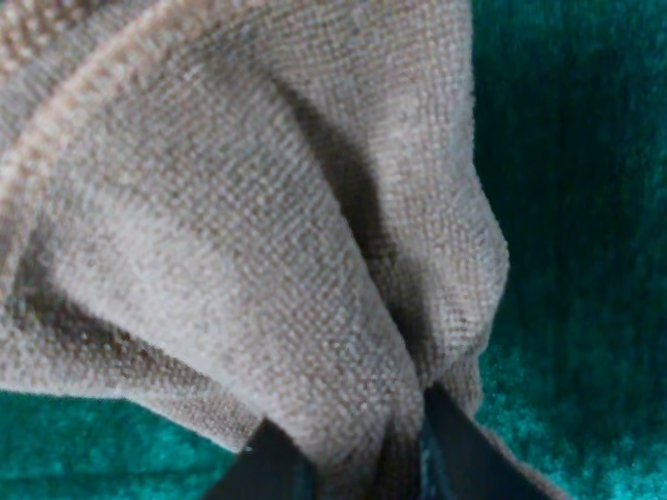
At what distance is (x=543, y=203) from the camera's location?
0.26m

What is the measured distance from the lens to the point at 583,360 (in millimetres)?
269

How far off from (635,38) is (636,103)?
2.5 cm

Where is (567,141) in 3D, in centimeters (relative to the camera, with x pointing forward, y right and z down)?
(25.1, 9.1, -4.3)

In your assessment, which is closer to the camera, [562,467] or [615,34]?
[615,34]

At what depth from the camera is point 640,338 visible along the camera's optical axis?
0.880 ft

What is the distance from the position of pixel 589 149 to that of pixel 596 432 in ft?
0.40

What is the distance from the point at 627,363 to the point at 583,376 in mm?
19

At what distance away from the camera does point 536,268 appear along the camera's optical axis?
260 mm

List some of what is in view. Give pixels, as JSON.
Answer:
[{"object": "cloth", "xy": [239, 228]}]

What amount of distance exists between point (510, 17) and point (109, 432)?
0.23 meters

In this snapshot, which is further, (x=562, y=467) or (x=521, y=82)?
(x=562, y=467)

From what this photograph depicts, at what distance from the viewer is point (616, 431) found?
0.907 feet

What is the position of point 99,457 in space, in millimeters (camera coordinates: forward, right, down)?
(271, -100, 88)

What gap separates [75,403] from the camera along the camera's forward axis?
266mm

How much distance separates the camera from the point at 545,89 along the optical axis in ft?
0.81

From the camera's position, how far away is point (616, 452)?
27.8 centimetres
